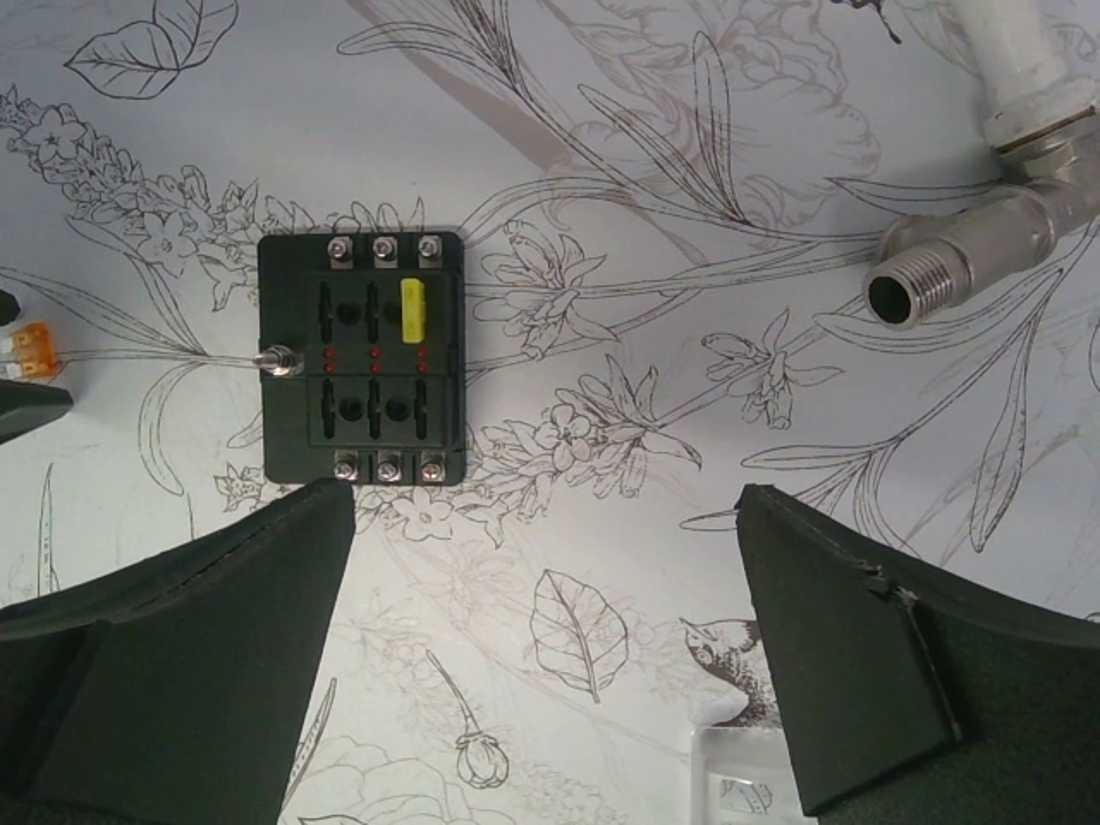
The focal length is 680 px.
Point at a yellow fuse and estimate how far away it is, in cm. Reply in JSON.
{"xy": [415, 308], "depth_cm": 20.2}
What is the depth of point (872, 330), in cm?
22.1
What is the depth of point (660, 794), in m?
0.240
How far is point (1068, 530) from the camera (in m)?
0.222
